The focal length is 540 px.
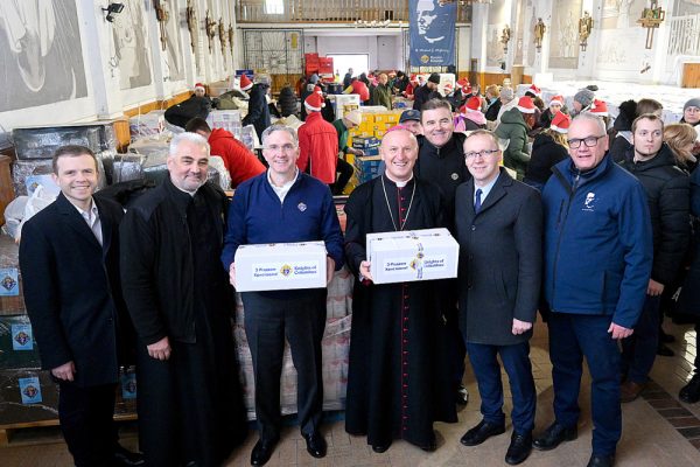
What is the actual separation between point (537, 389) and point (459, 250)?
167 cm

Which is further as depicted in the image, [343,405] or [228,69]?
[228,69]

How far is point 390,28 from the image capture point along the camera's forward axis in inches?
974

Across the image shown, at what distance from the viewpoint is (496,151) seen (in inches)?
107

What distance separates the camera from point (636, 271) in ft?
8.49

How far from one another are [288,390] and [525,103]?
5931 millimetres

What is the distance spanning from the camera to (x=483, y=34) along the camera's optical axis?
23531mm

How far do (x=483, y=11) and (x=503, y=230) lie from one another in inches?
917

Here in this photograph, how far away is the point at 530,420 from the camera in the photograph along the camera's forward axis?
3080mm

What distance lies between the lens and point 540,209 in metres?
2.73

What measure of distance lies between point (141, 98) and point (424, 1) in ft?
40.3

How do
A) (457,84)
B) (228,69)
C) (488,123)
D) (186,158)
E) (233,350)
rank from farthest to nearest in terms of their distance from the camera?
(228,69) > (457,84) > (488,123) > (233,350) > (186,158)

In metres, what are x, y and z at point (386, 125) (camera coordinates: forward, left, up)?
(7.90, -0.53, 1.57)

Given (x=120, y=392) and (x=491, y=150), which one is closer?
(x=491, y=150)

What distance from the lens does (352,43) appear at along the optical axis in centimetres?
2972

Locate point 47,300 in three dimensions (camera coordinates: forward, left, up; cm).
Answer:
(258, 144, -32)

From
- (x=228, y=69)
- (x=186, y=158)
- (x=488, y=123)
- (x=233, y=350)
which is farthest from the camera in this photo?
(x=228, y=69)

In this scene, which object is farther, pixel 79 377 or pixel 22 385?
pixel 22 385

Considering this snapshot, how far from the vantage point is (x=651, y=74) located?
11.3 m

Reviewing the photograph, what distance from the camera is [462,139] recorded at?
138 inches

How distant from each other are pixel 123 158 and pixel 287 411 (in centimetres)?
208

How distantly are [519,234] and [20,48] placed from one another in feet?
14.8

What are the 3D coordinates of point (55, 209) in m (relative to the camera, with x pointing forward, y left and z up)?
(2.58, 1.40, 0.11)
